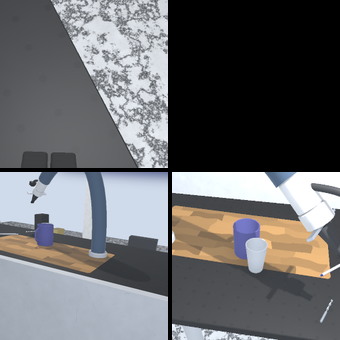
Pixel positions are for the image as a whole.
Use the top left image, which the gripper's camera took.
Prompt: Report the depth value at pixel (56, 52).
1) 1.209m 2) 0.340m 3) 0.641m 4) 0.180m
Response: 2

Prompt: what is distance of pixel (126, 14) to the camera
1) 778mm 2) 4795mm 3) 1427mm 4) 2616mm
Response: 3

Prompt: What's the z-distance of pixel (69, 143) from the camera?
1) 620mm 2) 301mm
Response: 2

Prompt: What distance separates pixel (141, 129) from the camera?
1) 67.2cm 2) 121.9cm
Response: 2

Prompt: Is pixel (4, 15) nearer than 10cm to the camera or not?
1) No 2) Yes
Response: 1

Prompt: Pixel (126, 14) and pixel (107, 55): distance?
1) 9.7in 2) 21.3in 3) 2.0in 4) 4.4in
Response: 1

